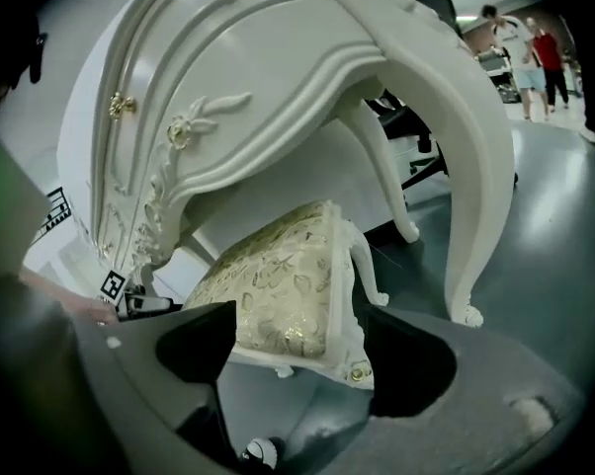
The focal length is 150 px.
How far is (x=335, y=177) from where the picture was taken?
500 mm

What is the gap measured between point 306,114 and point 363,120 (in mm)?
363

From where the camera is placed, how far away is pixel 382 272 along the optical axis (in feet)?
1.767

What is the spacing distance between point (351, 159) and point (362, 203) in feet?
0.589

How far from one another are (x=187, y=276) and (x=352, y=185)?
1.248 m

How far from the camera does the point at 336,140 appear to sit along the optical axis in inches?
16.53

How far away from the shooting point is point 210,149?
3.31 inches

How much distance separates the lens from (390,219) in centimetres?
57.3

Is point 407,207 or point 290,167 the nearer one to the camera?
point 290,167

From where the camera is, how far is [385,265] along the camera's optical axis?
550 mm

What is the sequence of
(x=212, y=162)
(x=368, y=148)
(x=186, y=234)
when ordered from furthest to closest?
1. (x=186, y=234)
2. (x=368, y=148)
3. (x=212, y=162)

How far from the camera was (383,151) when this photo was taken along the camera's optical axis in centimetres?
34.2

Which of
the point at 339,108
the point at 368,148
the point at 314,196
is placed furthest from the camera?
the point at 314,196

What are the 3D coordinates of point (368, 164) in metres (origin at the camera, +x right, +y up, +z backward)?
(0.241, 0.249, -0.450)

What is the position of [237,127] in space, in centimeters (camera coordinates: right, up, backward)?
(-3.6, 6.5, -7.3)

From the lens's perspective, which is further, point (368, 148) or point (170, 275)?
point (170, 275)

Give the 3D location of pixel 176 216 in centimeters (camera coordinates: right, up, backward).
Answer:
(-15.9, 2.7, -16.3)

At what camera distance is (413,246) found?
51.1 centimetres

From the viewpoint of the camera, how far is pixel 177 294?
1273 mm

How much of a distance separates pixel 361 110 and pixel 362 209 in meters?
0.365

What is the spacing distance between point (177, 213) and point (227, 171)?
123 mm

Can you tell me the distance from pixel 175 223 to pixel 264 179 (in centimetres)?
40.8

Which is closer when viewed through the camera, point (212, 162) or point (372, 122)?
point (212, 162)
